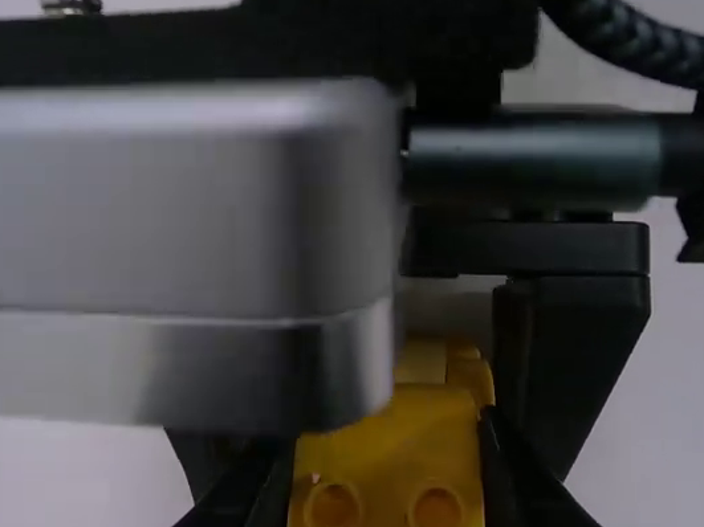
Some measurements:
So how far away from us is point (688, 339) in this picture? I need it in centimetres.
~14.6 cm

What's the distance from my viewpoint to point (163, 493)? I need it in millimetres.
~146 mm

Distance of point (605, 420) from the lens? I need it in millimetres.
~140 mm

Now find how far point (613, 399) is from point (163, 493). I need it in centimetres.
~12.8 cm

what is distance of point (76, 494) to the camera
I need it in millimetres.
~149 mm

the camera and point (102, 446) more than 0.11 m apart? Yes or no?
Yes

